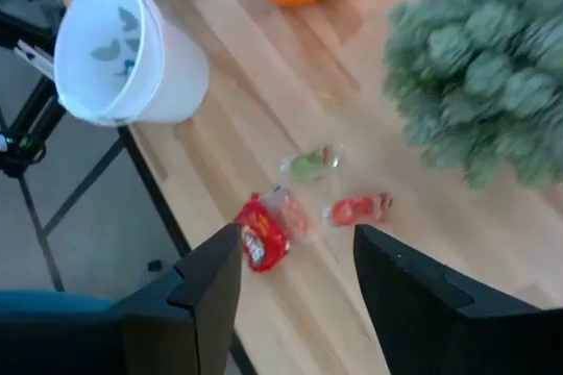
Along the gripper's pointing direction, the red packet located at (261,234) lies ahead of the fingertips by 9 in.
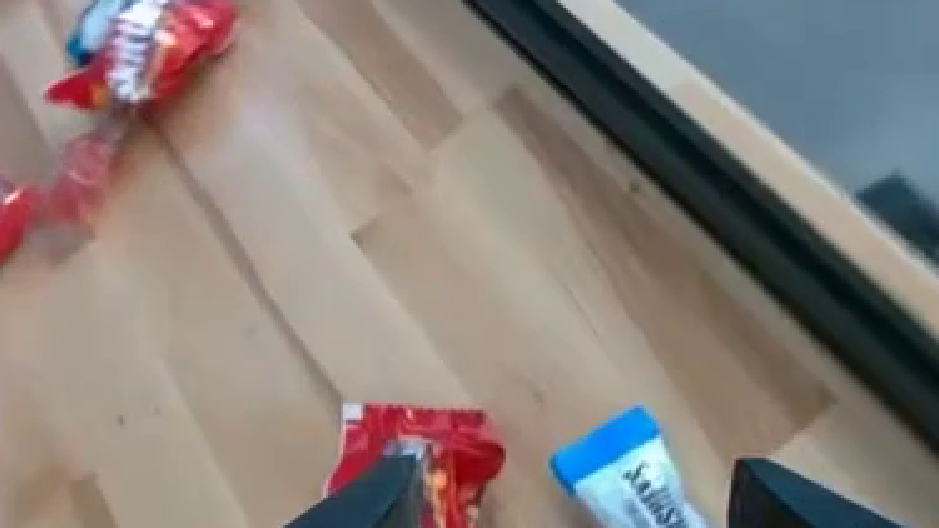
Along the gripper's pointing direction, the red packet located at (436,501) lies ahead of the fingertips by 5 in.
